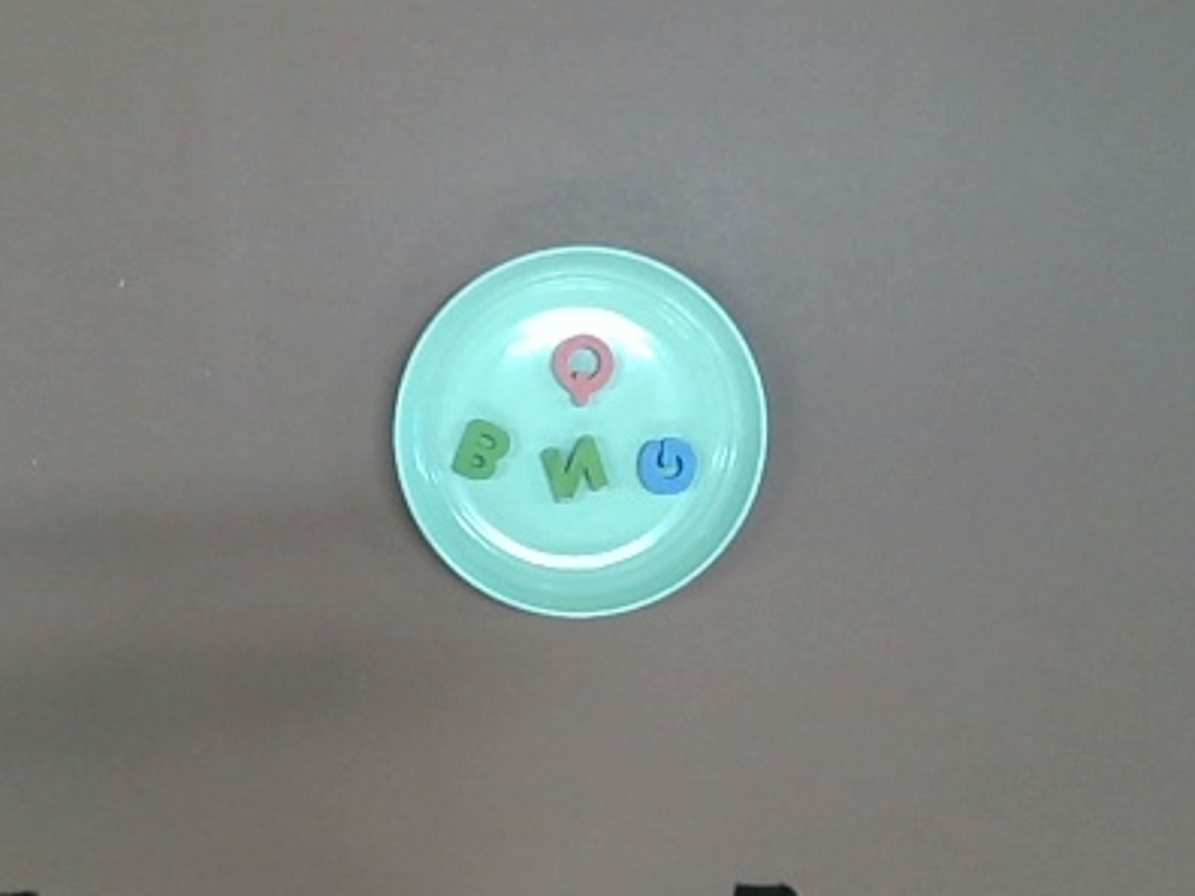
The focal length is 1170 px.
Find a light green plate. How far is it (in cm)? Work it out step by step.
Location: (583, 405)
Endpoints: (396, 432), (764, 432)
Size in the image = 764 - 396 = 368 px
Real size: about 19.7 cm
Distance from the camera = focal length * real size / size in the image = 1170 * 19.7 / 368 = 62.6 cm
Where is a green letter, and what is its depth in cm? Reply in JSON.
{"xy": [583, 466], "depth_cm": 64.0}
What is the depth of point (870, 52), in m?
0.62
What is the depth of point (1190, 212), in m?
0.63
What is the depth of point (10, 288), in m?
0.63
